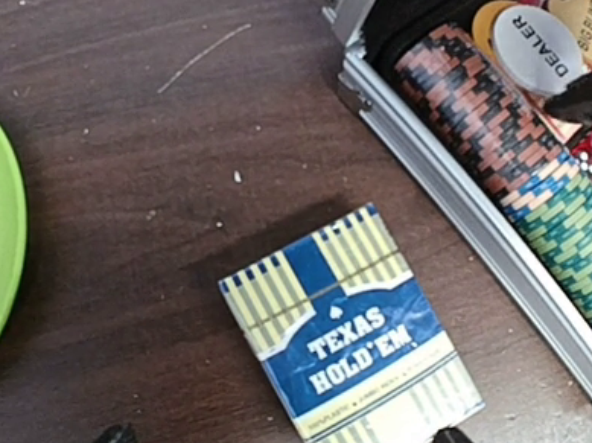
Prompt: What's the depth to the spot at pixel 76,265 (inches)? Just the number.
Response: 7.8

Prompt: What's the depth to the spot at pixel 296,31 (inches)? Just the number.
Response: 9.1

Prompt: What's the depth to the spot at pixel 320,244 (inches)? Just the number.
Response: 7.4

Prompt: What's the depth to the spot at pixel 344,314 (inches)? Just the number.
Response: 7.1

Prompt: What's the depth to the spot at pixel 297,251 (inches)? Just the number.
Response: 7.3

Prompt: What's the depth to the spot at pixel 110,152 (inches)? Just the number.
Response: 8.3

